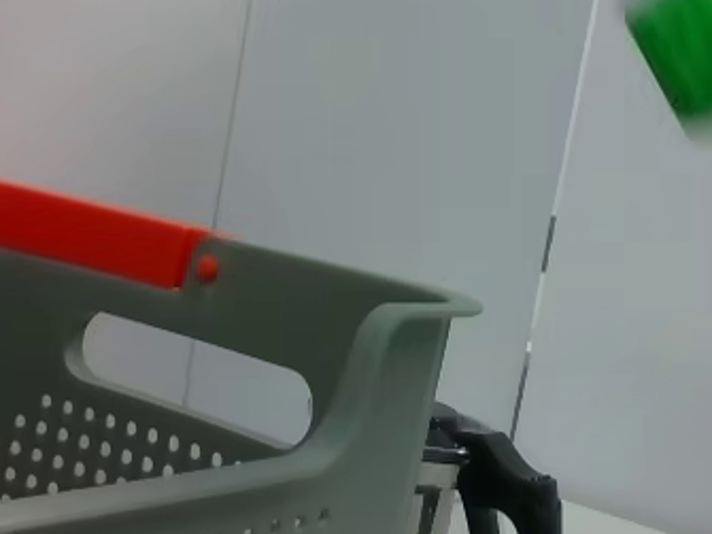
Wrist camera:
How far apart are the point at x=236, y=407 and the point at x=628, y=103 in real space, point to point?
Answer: Roughly 41.3 cm in a straight line.
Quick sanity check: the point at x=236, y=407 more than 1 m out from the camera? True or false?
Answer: False
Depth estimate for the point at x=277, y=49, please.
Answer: Estimated at 67.5 cm.
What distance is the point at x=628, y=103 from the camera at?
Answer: Close to 95.5 cm.
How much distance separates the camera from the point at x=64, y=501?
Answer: I'd estimate 24.1 cm.
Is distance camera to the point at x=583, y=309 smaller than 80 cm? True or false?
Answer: False
